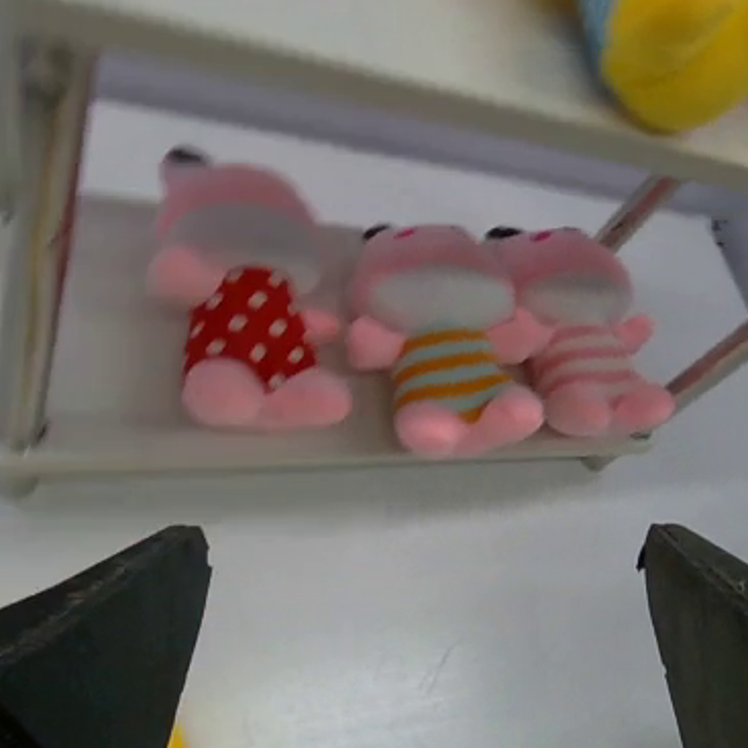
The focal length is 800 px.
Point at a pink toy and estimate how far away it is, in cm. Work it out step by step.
Location: (239, 261)
Opposite edges: (212, 165), (272, 430)
Span in the image = sqrt((272 - 212)^2 + (430 - 165)^2) = 272 px
Physical span: about 16.0 cm
Depth = focal length * physical span / span in the image = 800 * 16.0 / 272 = 47.1 cm
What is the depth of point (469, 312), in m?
0.526
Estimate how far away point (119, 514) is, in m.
0.500
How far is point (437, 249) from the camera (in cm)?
51.7
